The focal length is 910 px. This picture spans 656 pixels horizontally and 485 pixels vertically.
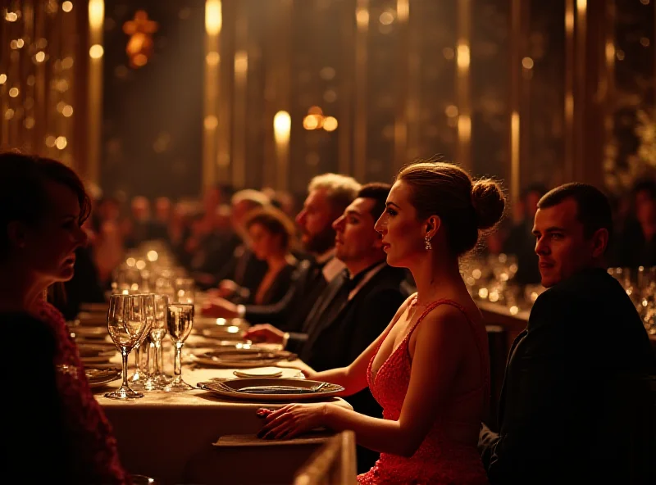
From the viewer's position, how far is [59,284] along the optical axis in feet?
8.97

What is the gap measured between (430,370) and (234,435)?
0.46 metres

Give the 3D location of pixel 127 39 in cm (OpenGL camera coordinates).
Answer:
(-331, 335, -1493)

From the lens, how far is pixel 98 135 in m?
14.9

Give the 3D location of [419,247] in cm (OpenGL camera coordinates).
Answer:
(24, -1, -234)

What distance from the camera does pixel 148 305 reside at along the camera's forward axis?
2309 millimetres

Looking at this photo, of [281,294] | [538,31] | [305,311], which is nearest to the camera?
[305,311]

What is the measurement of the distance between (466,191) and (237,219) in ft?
18.4

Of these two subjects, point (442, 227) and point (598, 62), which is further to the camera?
point (598, 62)

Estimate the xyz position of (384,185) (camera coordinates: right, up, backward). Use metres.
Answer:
(0.21, 0.21, -3.37)

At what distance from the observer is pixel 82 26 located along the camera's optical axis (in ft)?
40.2

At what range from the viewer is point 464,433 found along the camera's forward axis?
2.15 meters

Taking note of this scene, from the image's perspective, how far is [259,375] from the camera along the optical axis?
8.05 feet

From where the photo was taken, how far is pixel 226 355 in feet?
9.95

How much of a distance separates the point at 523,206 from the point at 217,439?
850 centimetres

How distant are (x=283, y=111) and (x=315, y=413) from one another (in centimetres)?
1287

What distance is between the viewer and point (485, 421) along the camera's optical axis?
2.33m

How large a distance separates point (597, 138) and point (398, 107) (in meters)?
5.23

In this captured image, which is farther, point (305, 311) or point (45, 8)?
point (45, 8)

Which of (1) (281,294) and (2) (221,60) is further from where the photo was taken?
(2) (221,60)

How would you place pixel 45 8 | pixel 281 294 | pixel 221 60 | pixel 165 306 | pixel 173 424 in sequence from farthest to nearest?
pixel 221 60 → pixel 45 8 → pixel 281 294 → pixel 165 306 → pixel 173 424

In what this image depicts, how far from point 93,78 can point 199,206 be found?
272 centimetres

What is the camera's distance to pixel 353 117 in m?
14.8
